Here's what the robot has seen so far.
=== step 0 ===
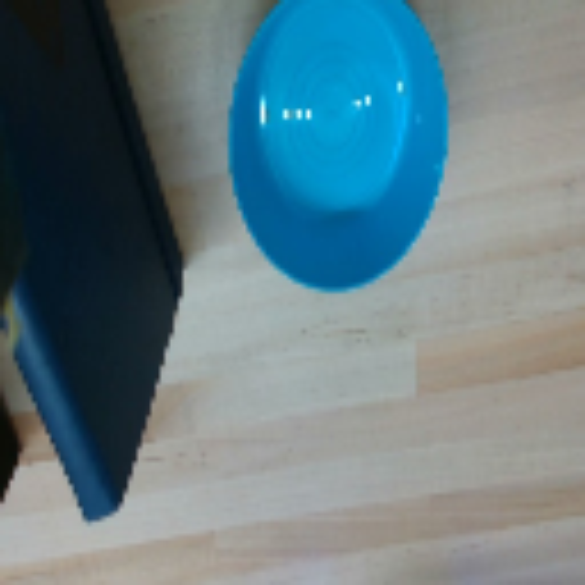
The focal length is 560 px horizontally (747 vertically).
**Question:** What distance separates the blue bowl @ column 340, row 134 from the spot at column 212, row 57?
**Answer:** 8.0 centimeters

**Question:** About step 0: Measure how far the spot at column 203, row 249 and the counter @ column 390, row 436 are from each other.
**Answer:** 17.0 centimeters

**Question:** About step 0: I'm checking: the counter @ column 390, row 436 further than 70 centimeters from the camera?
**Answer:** No

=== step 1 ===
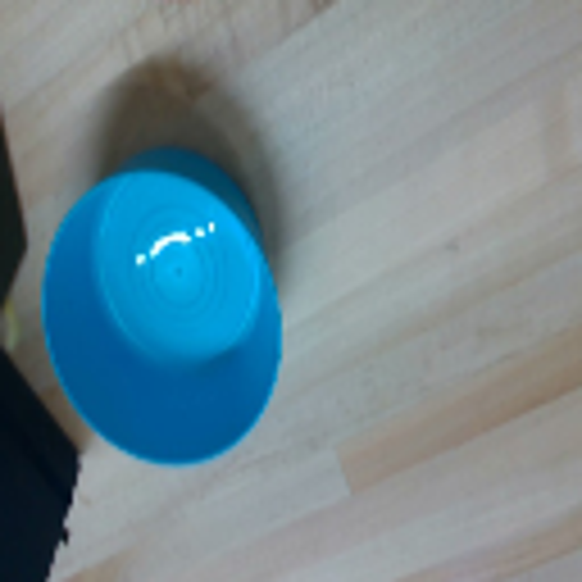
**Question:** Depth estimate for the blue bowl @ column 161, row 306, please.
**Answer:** 31.0 centimeters

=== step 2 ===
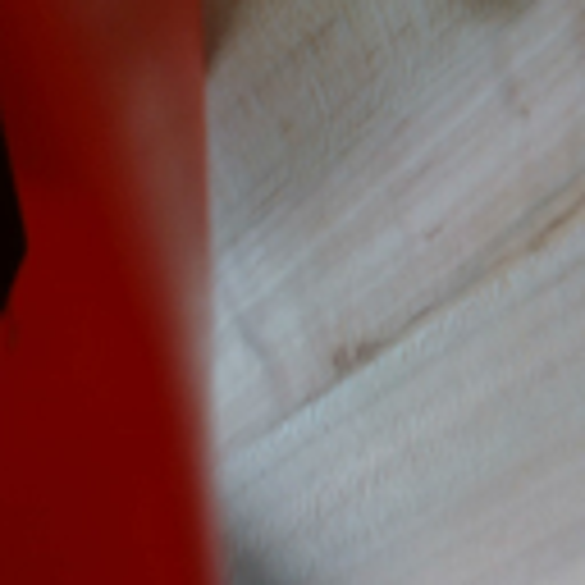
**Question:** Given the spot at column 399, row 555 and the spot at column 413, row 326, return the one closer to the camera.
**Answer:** The spot at column 413, row 326

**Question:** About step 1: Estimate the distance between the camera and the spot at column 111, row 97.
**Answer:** 26.9 centimeters

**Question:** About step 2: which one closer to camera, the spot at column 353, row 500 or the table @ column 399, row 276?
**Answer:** The table @ column 399, row 276

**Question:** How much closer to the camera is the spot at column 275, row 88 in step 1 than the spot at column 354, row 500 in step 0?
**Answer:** 16.3 centimeters

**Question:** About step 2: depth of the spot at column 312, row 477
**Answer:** 13.1 centimeters

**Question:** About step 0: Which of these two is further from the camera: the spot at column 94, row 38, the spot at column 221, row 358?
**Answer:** The spot at column 221, row 358

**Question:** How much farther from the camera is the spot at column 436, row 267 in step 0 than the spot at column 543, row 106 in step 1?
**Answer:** 9.1 centimeters

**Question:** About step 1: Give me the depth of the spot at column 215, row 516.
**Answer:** 37.1 centimeters

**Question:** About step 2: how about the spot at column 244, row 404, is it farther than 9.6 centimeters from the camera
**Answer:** Yes

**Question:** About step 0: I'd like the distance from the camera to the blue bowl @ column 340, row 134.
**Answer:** 33.2 centimeters

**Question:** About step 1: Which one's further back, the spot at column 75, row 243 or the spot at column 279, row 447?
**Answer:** The spot at column 279, row 447

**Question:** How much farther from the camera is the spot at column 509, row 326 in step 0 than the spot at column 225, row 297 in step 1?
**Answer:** 7.2 centimeters

